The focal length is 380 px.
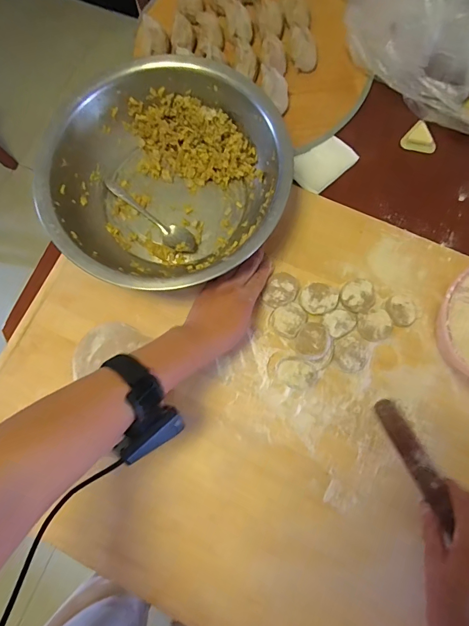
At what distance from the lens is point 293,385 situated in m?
0.472

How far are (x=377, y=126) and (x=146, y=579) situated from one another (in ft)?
2.300

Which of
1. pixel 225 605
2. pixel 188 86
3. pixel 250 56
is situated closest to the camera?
pixel 225 605

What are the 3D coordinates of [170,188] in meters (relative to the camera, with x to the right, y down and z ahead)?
(-0.092, -0.179, 0.550)

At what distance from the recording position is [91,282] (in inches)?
20.12

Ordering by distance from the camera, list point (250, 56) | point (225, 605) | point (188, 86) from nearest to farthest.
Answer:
point (225, 605)
point (188, 86)
point (250, 56)

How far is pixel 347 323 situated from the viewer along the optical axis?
1.592 feet

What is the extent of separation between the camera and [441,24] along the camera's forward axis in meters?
0.494

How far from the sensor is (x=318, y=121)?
612 millimetres

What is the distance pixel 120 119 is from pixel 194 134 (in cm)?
10.6

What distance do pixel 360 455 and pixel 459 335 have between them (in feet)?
0.621

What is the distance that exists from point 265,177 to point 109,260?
0.233 meters

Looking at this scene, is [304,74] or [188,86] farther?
[304,74]

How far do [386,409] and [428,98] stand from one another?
1.531ft

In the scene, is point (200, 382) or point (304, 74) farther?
point (304, 74)

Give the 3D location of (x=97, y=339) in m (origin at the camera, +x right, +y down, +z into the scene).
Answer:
(-0.181, 0.035, 0.503)

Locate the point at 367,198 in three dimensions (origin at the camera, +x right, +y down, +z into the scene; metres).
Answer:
(0.201, -0.174, 0.579)

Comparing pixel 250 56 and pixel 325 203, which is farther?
pixel 250 56

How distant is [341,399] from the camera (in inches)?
18.78

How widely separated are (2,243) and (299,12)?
125.9 centimetres

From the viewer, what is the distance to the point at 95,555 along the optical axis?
0.441 m

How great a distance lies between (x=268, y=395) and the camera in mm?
482

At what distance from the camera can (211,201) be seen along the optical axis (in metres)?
0.542
